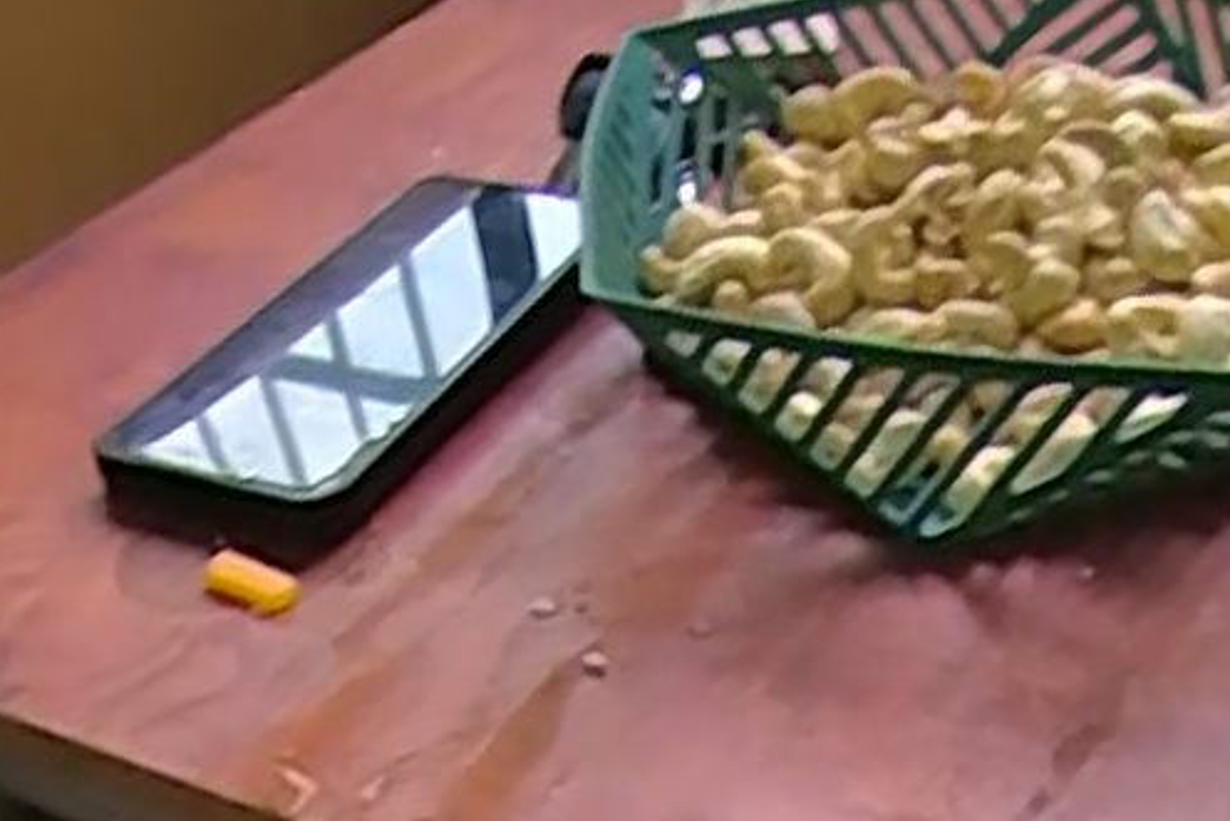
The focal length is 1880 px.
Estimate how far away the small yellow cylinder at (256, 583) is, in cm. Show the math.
Endpoints: (203, 566), (296, 602)
Real size ≈ 2.4 cm
Size in pixels = √((296 − 203)² + (602 − 566)²) = 100 px
Depth = focal length × real size ÷ size in pixels = 1880 × 2.4 ÷ 100 = 45.1 cm
